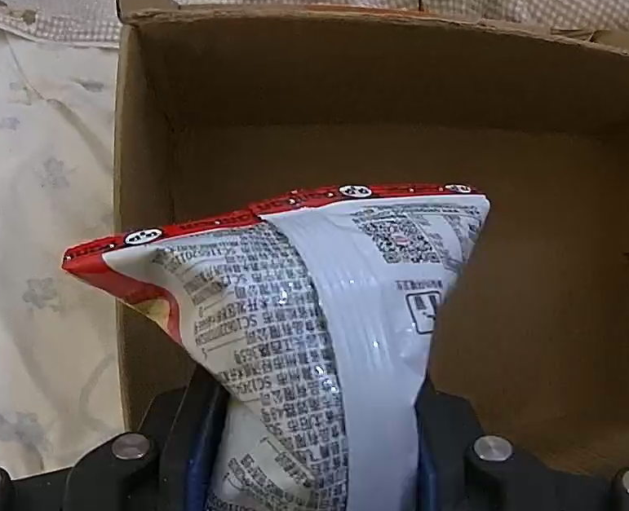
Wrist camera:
which nearer pixel <314, 262> vs pixel <489, 366>	pixel <314, 262>
lens-to-pixel <148, 198> distance (inches)	7
farther from camera (pixel <264, 317> vs pixel <561, 244>)	pixel <561, 244>
pixel <286, 126> depth estimate (inches)	10
